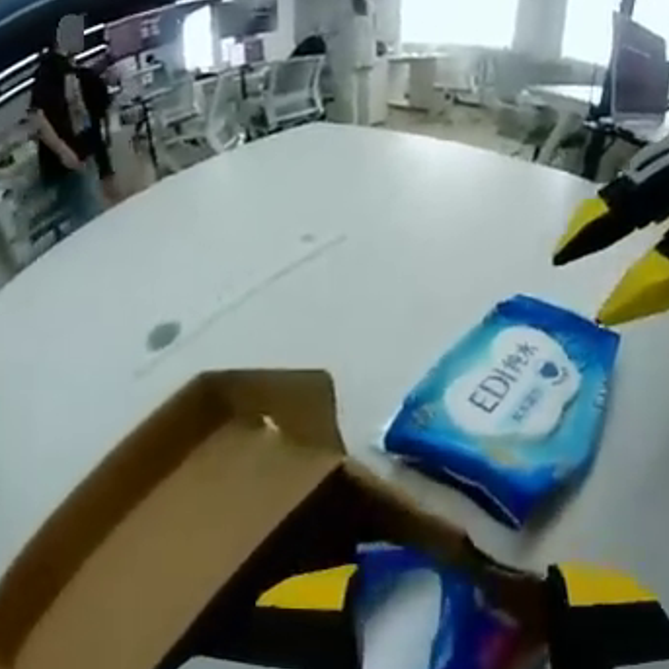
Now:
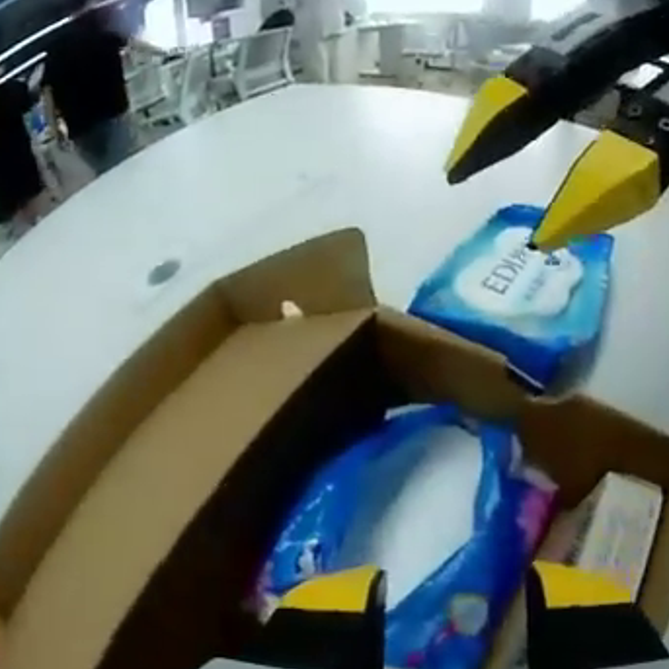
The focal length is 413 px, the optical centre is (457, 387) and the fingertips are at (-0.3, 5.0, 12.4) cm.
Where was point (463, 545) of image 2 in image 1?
out of view
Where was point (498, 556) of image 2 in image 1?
out of view
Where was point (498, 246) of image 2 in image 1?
[493, 351]
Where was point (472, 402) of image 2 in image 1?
[437, 556]
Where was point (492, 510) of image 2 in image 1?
[443, 666]
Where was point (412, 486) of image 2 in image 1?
[374, 629]
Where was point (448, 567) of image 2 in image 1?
out of view
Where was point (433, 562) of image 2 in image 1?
out of view
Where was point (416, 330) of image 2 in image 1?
[382, 491]
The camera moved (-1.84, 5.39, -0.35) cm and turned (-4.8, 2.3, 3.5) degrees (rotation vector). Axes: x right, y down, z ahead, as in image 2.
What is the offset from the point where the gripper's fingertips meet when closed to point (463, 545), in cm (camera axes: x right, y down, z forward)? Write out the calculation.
Same point in image 1: out of view, so can't triangulate
Depth by eye ≈ 14.7 cm
Right of the camera ≈ 0.2 cm
Down from the camera ≈ 5.9 cm
From the fingertips = (right, down, depth) - fingertips = (0.2, 5.9, 14.7) - (-0.3, 5.0, 12.4) = (0.5, 0.9, 2.3) cm
Between the fingers? no
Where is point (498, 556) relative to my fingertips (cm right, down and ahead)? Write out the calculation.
Same point in image 1: out of view, so can't triangulate
Depth by eye ≈ 14.7 cm
Right of the camera ≈ 1.5 cm
Down from the camera ≈ 6.4 cm
From the fingertips = (right, down, depth) - fingertips = (1.5, 6.4, 14.7) - (-0.3, 5.0, 12.4) = (1.8, 1.4, 2.3) cm
Between the fingers? no
